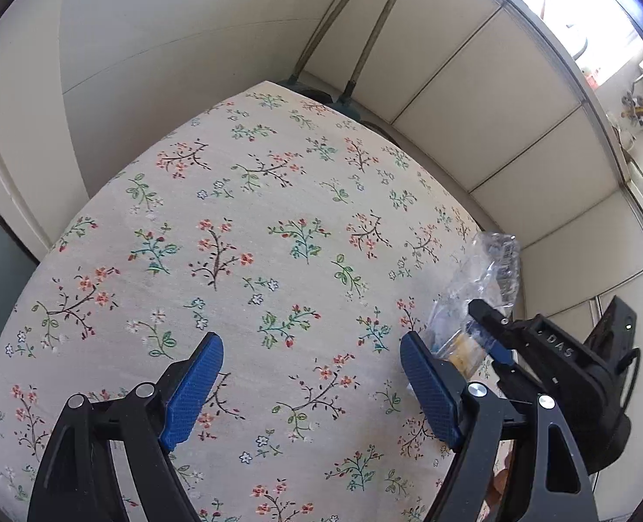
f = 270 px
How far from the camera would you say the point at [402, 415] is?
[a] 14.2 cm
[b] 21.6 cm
[b]
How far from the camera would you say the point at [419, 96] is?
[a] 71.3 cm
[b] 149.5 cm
[a]
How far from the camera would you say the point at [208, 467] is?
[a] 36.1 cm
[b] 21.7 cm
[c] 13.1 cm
[c]
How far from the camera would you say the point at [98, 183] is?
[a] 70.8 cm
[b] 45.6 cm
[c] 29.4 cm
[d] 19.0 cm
[c]
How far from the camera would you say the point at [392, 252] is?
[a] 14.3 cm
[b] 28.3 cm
[b]
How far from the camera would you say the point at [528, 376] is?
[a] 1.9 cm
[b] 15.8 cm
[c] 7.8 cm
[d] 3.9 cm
[b]
